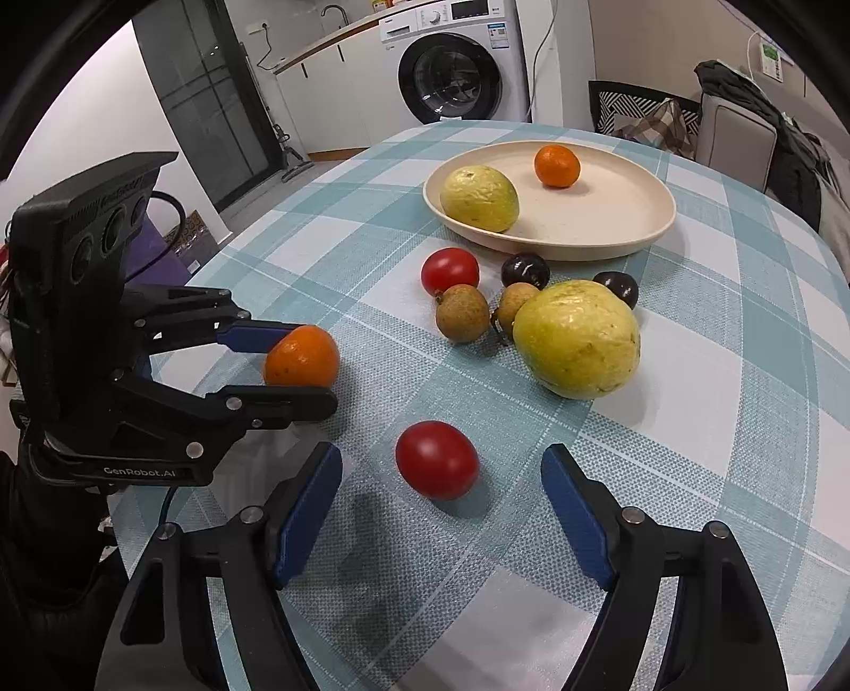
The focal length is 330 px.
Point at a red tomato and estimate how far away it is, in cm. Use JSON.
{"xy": [438, 461], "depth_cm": 10.7}
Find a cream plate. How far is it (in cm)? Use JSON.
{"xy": [618, 207], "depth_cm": 21.2}
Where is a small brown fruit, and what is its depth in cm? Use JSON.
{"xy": [518, 293], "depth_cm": 14.9}
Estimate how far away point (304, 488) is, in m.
0.083
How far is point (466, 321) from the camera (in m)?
0.150
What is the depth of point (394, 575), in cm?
10.9
